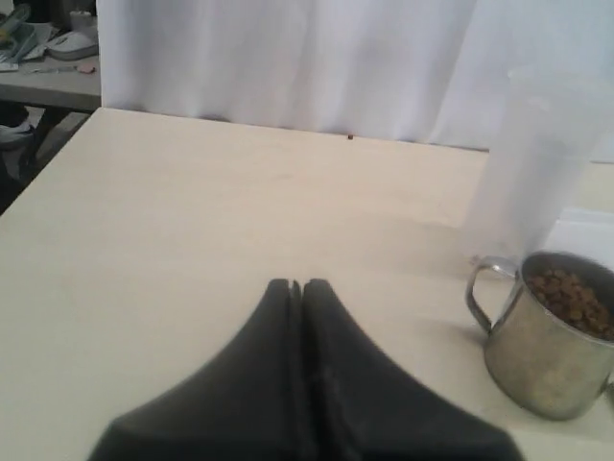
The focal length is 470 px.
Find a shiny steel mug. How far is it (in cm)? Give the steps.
Pixel: (553, 369)
Edges: (539, 252), (539, 414)
Size in pixels = 414 - 252 = 162 px
Actual size ≈ 10.9 cm
Depth = focal length · actual size / size in pixels = 470 · 10.9 / 162 = 31.6 cm
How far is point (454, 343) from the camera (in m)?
0.363
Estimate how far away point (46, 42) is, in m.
0.763
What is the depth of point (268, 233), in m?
0.444
